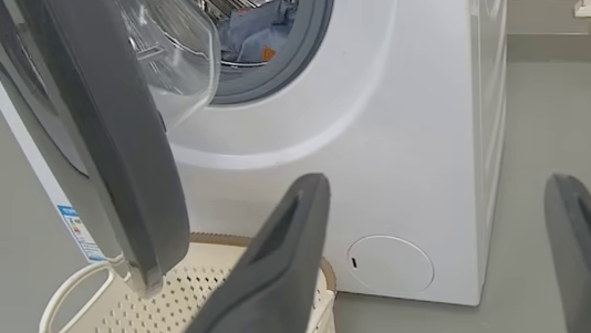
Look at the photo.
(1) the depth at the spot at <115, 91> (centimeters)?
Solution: 26.7 cm
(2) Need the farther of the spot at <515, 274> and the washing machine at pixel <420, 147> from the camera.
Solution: the spot at <515, 274>
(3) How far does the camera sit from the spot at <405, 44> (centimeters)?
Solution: 45.9 cm
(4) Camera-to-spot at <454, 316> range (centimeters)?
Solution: 65.0 cm
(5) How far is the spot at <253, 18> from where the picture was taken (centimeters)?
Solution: 69.8 cm
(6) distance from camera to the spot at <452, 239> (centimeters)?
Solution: 57.7 cm
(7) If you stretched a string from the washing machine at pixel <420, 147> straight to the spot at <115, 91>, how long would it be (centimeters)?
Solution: 32.2 cm
